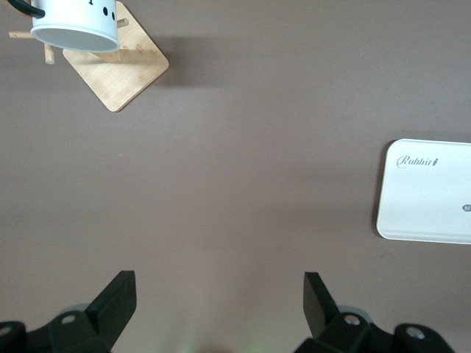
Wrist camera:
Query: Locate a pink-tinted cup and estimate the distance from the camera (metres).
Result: I can't spot any pink-tinted cup.
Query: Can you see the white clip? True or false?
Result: False
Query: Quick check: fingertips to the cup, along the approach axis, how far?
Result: 0.159 m
